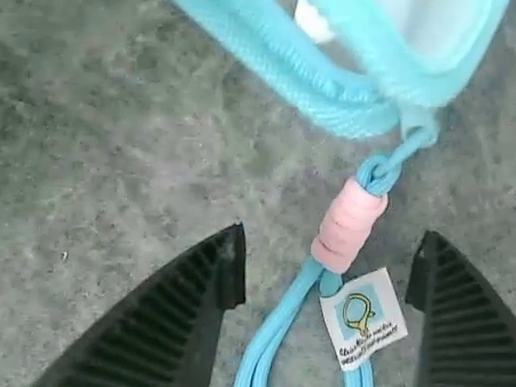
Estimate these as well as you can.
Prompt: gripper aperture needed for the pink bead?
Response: 0.015 metres

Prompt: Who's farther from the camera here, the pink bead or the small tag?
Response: The small tag

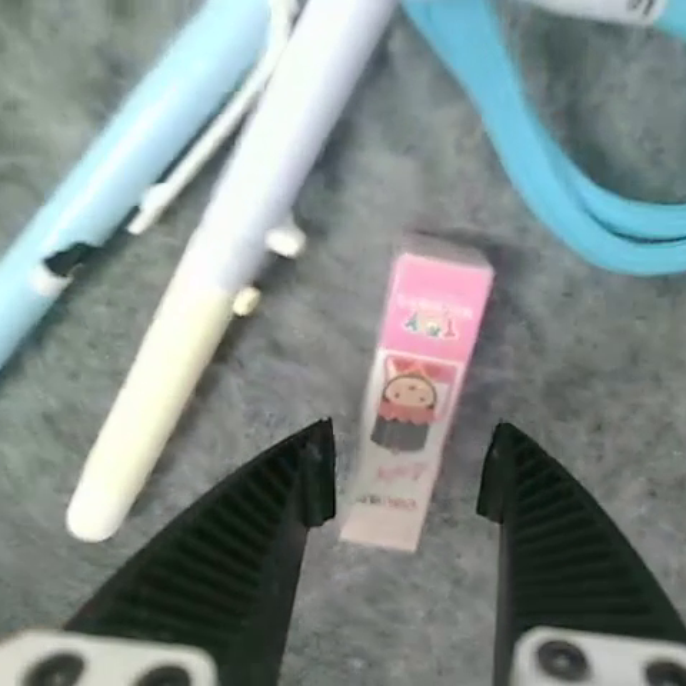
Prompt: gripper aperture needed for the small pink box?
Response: 0.017 metres

